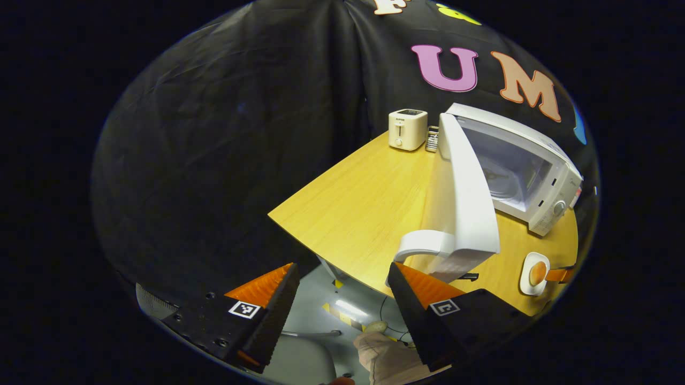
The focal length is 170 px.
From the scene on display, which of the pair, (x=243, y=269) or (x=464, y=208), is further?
(x=243, y=269)

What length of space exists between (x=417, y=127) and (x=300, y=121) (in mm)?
428

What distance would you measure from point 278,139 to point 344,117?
1.259 ft

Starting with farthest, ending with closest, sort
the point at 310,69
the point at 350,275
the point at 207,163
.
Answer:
the point at 310,69
the point at 207,163
the point at 350,275

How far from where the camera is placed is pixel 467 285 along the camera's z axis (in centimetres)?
20.6

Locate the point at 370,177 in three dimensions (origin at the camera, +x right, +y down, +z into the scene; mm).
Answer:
(82, -61, 488)

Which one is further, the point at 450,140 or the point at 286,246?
the point at 286,246

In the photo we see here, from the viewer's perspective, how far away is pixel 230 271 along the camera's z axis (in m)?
0.589

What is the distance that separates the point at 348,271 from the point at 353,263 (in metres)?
0.020

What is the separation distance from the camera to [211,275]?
0.521m

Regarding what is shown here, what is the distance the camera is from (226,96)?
34.9 cm

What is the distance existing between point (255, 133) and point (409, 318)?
612 mm

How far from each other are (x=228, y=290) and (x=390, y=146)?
3.556 ft

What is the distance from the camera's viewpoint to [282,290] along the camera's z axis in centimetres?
9.5

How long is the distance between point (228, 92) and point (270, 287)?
587mm

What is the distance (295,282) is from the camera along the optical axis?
0.128 metres

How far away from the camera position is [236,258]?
0.595 meters

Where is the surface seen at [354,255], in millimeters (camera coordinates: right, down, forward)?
(24, 132, 310)

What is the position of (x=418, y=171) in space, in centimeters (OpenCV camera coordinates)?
(23.5, -8.5, 48.3)

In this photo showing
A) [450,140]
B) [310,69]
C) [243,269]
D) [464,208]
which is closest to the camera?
[464,208]

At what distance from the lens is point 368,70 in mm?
653

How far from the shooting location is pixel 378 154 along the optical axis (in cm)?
58.6

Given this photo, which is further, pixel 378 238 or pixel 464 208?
pixel 378 238
